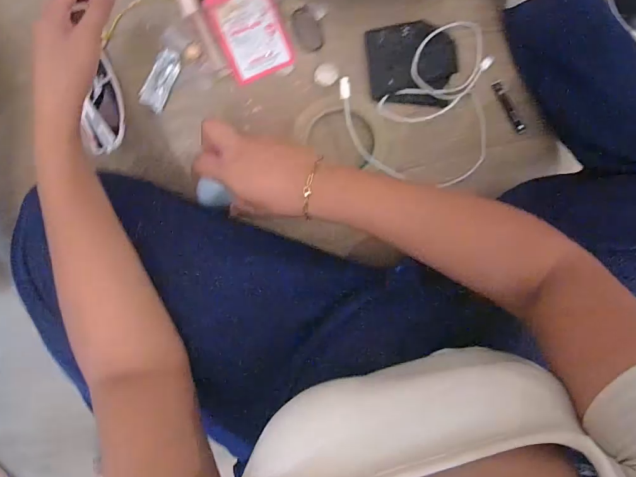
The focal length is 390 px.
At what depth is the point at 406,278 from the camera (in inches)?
13.02

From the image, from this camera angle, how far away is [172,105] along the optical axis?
0.370 meters

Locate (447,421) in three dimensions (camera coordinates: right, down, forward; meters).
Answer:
(0.063, 0.093, 0.172)

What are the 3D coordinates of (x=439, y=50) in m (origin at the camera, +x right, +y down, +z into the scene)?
(0.135, -0.215, 0.391)

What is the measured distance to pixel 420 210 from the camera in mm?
290

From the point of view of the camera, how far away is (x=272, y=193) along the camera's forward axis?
307 millimetres

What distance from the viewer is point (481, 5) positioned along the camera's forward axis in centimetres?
39.7

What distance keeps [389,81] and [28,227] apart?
1.301 ft

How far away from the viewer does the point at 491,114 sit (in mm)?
440

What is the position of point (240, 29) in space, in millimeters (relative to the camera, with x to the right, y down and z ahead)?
(-84, -211, 350)

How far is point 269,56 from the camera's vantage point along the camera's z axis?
369 millimetres

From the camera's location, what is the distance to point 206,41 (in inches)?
13.68

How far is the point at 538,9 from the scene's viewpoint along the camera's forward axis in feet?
1.259
